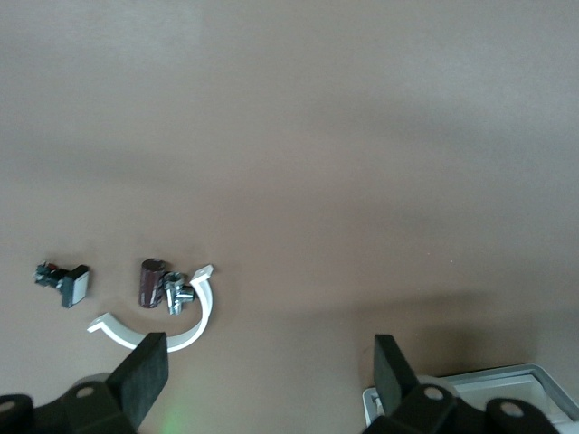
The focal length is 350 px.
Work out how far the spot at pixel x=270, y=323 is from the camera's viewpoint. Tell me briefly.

That's 0.511 m.

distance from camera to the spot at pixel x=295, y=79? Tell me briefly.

0.380 m or so.

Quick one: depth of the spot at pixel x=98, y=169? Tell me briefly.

The spot at pixel x=98, y=169 sits about 0.415 m away.

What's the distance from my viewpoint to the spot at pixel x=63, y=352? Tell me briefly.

It's roughly 0.525 m from the lens.

